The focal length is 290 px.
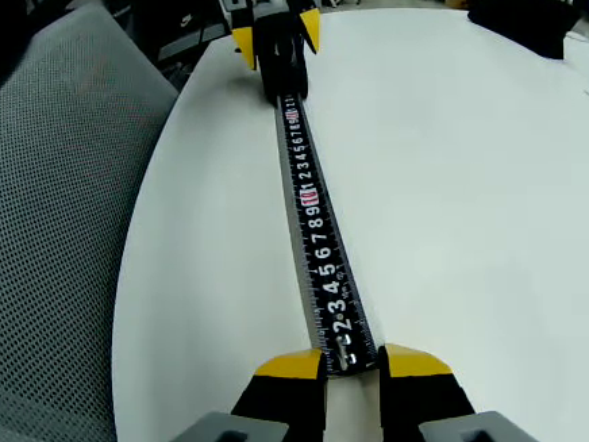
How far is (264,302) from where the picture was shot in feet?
0.494

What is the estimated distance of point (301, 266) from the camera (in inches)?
6.23

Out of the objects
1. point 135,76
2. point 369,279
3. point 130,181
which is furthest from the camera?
point 135,76

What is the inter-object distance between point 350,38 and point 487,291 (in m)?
0.413

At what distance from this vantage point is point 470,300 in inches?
4.89

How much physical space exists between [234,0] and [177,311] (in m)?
0.280

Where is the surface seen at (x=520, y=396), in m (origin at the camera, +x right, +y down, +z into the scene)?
(0.103, 0.088, 0.086)

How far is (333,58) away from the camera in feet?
1.085

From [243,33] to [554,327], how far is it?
1.125 ft

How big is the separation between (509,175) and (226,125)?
0.257 metres

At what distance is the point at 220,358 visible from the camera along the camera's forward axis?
0.135 metres

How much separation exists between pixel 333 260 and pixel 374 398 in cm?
7.2

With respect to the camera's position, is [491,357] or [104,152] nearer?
[491,357]

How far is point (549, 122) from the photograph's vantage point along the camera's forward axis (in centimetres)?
19.4

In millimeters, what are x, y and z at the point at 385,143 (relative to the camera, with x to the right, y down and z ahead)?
(69, -60, 207)

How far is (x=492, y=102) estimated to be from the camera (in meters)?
0.224

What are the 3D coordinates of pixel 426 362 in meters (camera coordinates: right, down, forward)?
(0.044, 0.050, 0.084)

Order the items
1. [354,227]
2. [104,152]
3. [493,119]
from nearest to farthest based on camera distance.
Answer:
[354,227] → [493,119] → [104,152]

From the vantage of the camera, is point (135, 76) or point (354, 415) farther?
point (135, 76)

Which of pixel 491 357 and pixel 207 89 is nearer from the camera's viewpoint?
pixel 491 357

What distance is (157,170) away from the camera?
9.75 inches

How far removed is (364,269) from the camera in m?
0.149

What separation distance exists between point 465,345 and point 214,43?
64.1cm
